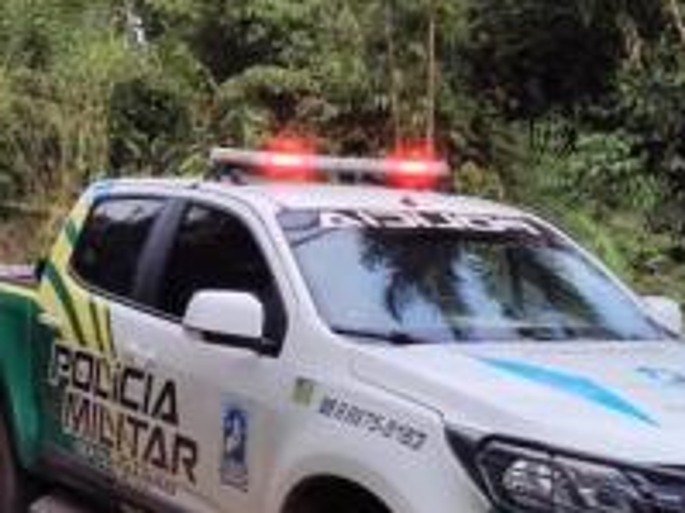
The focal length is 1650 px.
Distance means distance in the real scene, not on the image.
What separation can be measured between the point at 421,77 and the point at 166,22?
3.99m

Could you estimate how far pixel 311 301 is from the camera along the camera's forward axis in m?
5.75

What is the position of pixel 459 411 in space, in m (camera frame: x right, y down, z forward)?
(0.35, 0.46, 4.96)

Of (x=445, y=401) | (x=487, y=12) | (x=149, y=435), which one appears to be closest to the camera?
(x=445, y=401)

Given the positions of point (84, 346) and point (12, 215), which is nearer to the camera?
point (84, 346)

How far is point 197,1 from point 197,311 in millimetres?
10304

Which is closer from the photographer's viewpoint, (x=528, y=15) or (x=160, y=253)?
(x=160, y=253)

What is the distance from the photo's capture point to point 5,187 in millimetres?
14909

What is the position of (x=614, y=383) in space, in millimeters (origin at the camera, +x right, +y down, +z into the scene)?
(844, 395, 5212)

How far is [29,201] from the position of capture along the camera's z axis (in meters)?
14.9

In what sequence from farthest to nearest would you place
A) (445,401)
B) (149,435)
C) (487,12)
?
(487,12) > (149,435) > (445,401)

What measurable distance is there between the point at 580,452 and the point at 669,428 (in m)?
0.30

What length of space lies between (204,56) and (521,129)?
157 inches

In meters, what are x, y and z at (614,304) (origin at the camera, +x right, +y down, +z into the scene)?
(1.05, 0.18, 6.45)

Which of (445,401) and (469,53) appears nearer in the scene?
(445,401)

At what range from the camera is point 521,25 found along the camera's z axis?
13282 mm

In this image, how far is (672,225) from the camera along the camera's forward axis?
1185 cm

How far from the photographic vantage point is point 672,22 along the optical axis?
40.6ft

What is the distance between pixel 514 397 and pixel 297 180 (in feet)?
8.19

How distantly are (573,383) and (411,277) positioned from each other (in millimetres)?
1064

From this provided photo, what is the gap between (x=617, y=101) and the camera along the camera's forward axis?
12514mm

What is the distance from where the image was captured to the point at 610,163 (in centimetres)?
1184

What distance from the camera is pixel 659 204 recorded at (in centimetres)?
1197
